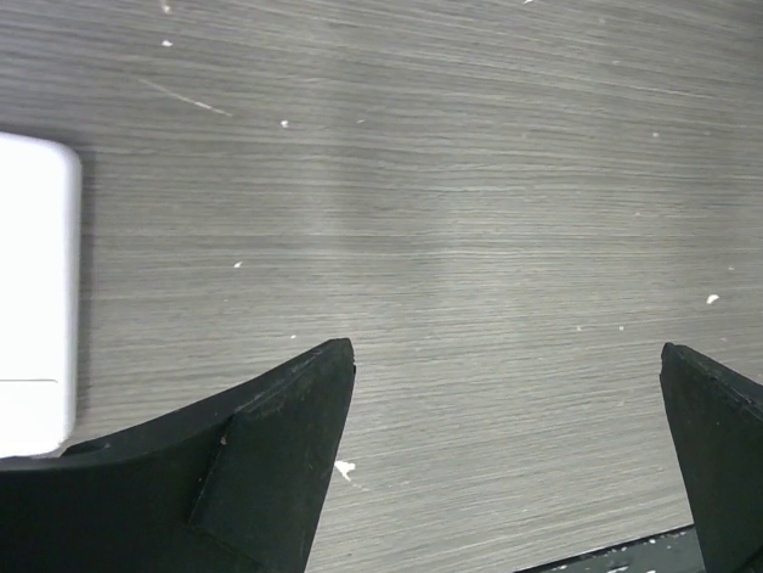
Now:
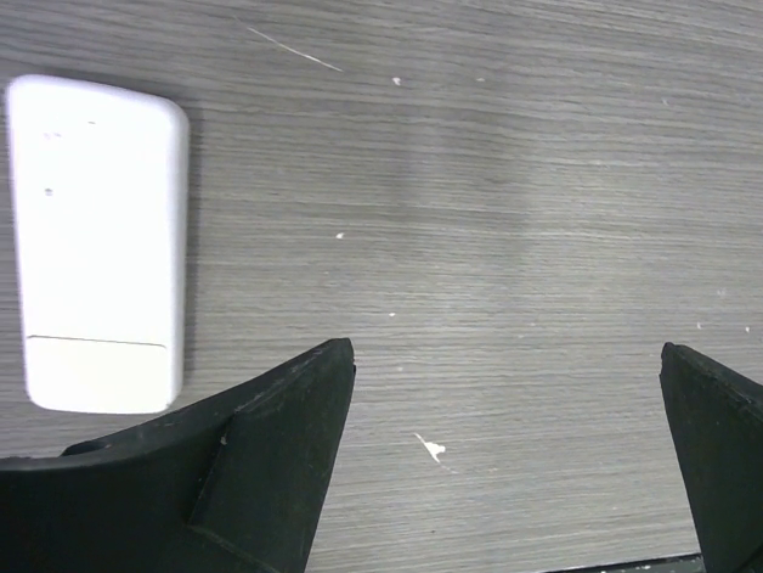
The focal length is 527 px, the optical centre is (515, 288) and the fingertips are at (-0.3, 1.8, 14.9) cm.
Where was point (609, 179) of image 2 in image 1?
[483, 202]
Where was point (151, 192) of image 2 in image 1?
[43, 229]
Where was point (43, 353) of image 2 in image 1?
out of view
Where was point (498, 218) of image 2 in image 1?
[388, 241]
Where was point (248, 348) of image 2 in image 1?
[147, 381]
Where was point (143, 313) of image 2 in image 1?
[35, 348]
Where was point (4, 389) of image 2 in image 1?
out of view
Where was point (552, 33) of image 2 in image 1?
[420, 81]
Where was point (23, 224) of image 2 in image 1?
out of view
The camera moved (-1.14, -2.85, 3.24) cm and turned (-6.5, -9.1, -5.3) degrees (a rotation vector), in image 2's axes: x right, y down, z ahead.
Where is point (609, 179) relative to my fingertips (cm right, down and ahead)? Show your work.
Match in image 1: (483, 202)
Lens distortion: small
Corrected for the turn = (483, 202) rotated by (6.5, 9.1, 5.3) degrees = (578, 140)
Shift in y = 140 - 179 = -39 px
Pixels from centre = 140 - 288 = -148 px
Depth = (focal length * move down - pixels from centre * move ahead) / shift = (527 * (-2.85) - (-148) * 3.24) / (-39) = (-1501.95 - (-479.52)) / (-39) = -1022.43 / (-39) = 26.2 cm
Right of the camera = (x - centre x) * depth / focal length = (609 - 515) * 26.2 / 527 = 4.7 cm
Down from the camera = (y - centre y) * depth / focal length = (179 - 288) * 26.2 / 527 = -5.4 cm
Offset = (right, down, depth) - fingertips = (4.7, -5.4, 26.2) - (-0.3, 1.8, 14.9) = (5.0, -7.2, 11.3) cm
Would closing now pinch that exact spot? no
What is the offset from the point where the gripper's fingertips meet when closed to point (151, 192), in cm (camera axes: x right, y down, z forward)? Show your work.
Match in image 1: (43, 229)
Lens distortion: small
Corrected for the turn = (43, 229) rotated by (6.5, 9.1, 5.3) degrees = (177, 142)
Shift in y = 142 - 192 = -50 px
Pixels from centre = 142 - 288 = -146 px
Depth = (focal length * move down - pixels from centre * move ahead) / shift = (527 * (-2.85) - (-146) * 3.24) / (-50) = (-1501.95 - (-473.04)) / (-50) = -1028.91 / (-50) = 20.6 cm
Right of the camera ~ -14.4 cm
Down from the camera ~ -3.8 cm
Offset = (right, down, depth) - fingertips = (-14.4, -3.8, 20.6) - (-0.3, 1.8, 14.9) = (-14.1, -5.6, 5.7) cm
Would closing now pinch that exact spot? no
